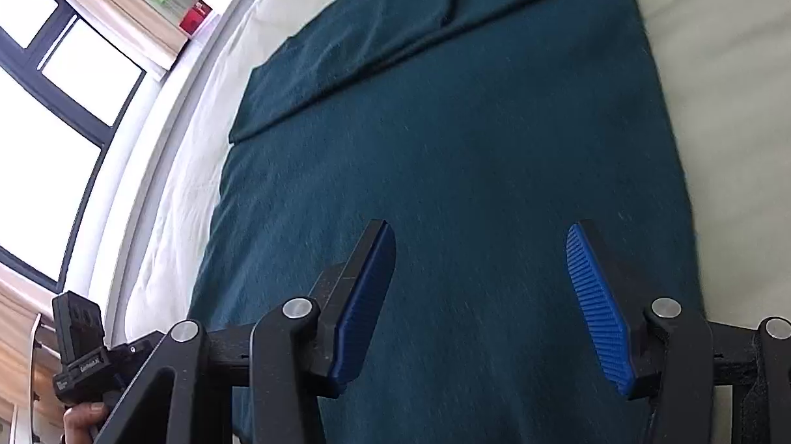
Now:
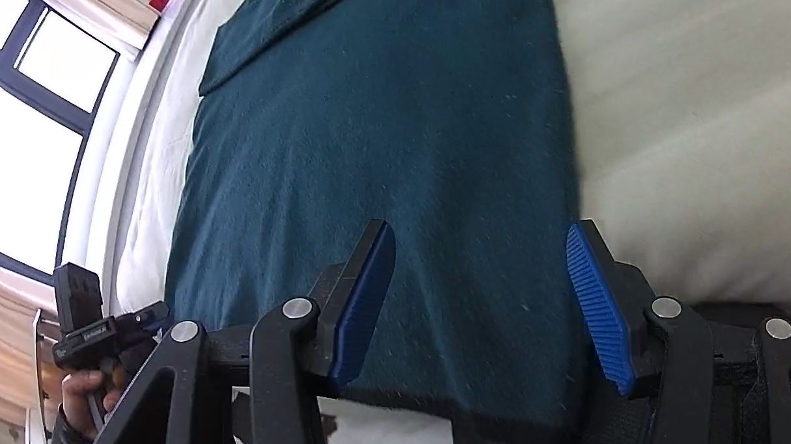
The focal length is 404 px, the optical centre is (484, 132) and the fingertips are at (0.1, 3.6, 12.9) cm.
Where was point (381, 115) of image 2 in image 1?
[461, 217]
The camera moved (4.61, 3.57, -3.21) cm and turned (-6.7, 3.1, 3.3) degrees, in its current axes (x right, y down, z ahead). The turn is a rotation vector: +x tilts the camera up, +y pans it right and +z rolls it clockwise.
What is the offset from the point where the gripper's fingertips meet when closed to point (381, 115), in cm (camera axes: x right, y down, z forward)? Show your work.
Same point in image 1: (461, 217)
Lens distortion: small
With the camera's turn undone = (461, 217) rotated by (6.7, -3.1, -3.3) degrees = (443, 171)
Shift in x = 443 - 381 = 62 px
Pixels from centre = 443 - 484 = -41 px
Depth = (focal length × move right - pixels from centre × move ahead) / shift = (404 × 4.61 - (-41) × (-3.21)) / 62 = (1862.44 - 131.61) / 62 = 1730.83 / 62 = 27.9 cm
Right of the camera ≈ -7.3 cm
Down from the camera ≈ -1.2 cm
Offset = (right, down, depth) - fingertips = (-7.3, -1.2, 27.9) - (0.1, 3.6, 12.9) = (-7.4, -4.8, 15.0) cm
Would the fingertips close on that exact spot? no
